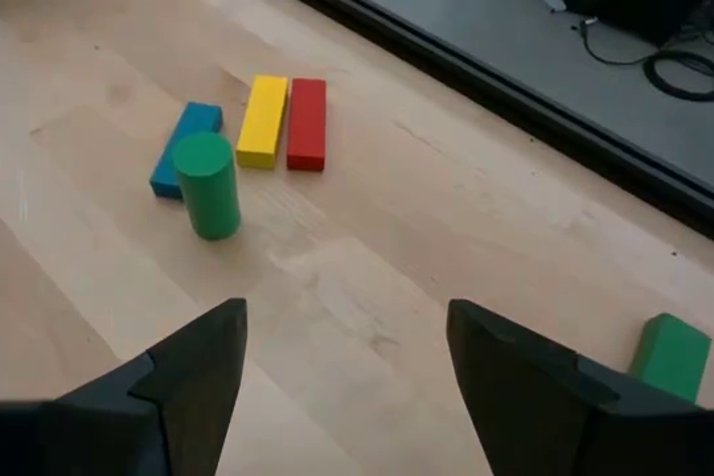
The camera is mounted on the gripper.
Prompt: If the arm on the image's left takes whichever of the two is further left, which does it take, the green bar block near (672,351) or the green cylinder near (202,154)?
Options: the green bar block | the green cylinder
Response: the green cylinder

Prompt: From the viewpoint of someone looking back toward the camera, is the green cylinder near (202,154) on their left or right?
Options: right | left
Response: right

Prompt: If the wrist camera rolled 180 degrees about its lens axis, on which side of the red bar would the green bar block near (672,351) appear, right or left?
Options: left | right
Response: left

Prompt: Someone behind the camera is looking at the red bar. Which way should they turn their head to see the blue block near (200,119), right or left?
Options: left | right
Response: left

